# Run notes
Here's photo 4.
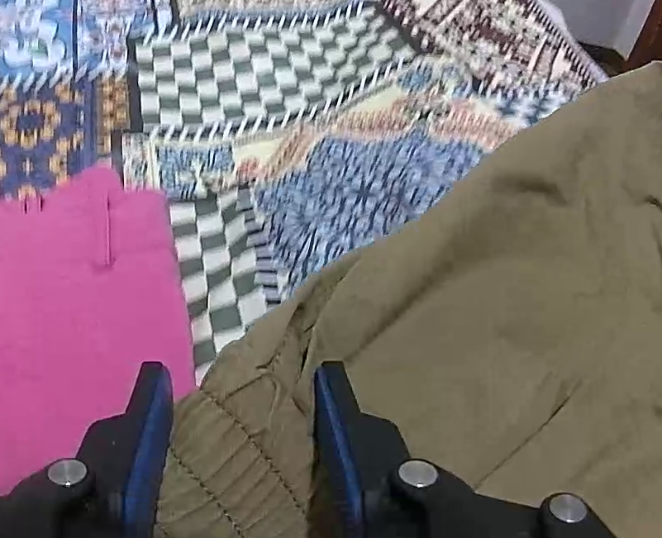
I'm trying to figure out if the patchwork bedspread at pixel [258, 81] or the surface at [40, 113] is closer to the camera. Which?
The surface at [40, 113].
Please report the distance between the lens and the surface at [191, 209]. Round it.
29 cm.
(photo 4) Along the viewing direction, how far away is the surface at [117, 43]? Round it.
34 cm.
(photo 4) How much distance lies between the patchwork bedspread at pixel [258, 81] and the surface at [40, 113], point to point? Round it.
16 cm.
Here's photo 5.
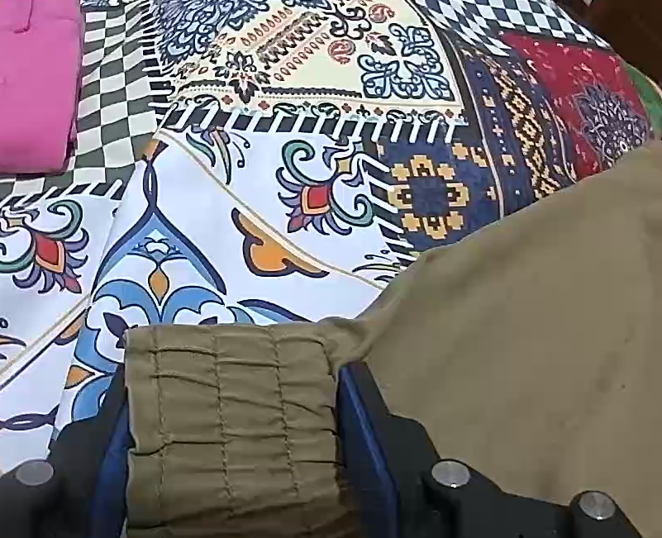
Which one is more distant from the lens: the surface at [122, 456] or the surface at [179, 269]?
The surface at [179, 269].
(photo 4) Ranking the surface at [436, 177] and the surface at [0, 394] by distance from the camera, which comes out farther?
The surface at [436, 177].
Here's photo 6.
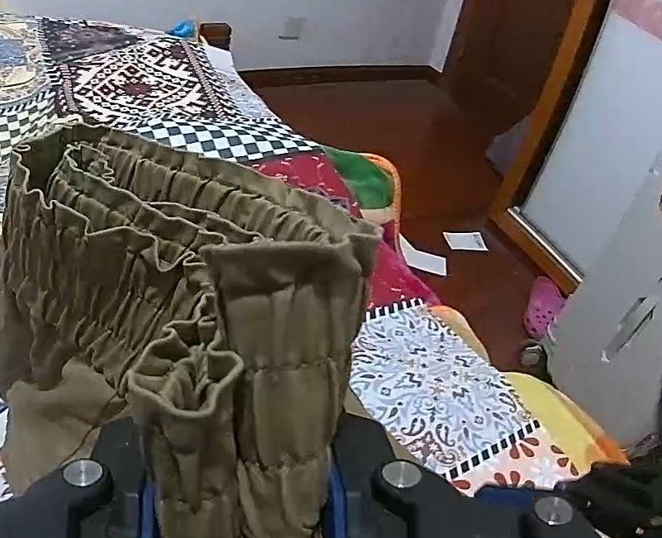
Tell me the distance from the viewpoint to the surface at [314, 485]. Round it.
8 cm.
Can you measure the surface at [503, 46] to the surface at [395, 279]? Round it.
188 cm.
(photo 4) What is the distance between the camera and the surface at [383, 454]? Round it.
9 cm.
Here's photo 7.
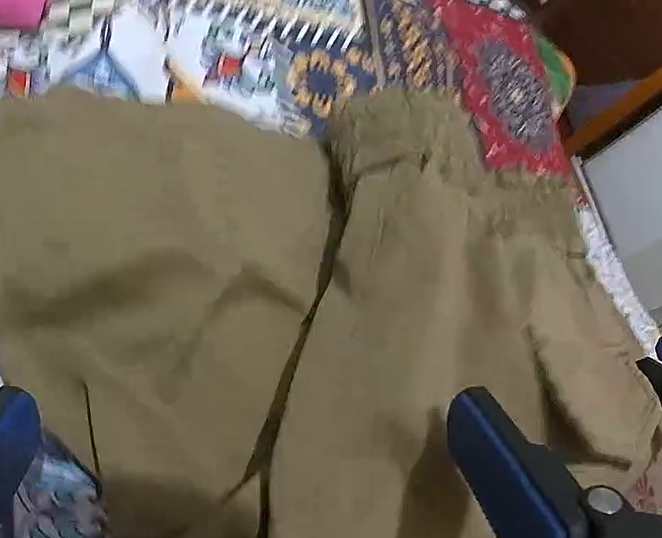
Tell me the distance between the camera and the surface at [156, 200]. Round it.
15 cm.
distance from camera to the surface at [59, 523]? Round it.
11 cm.
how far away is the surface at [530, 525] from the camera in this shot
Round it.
8 cm.
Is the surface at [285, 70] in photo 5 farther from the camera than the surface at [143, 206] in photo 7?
Yes.
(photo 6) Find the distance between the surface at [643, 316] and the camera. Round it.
83 cm.
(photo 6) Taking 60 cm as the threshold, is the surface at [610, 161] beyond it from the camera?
Yes.
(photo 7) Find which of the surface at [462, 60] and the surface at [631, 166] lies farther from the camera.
The surface at [631, 166].
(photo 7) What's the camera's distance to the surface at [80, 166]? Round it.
15 cm.
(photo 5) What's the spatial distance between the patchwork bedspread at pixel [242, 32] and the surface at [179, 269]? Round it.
13 cm.
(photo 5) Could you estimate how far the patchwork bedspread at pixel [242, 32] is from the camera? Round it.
22 cm.
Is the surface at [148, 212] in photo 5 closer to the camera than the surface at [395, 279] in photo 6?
Yes.
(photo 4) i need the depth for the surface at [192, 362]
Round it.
20 cm.
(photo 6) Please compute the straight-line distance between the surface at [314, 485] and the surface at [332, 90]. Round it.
212 cm.
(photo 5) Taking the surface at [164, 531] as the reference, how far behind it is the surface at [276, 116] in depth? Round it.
12 cm.
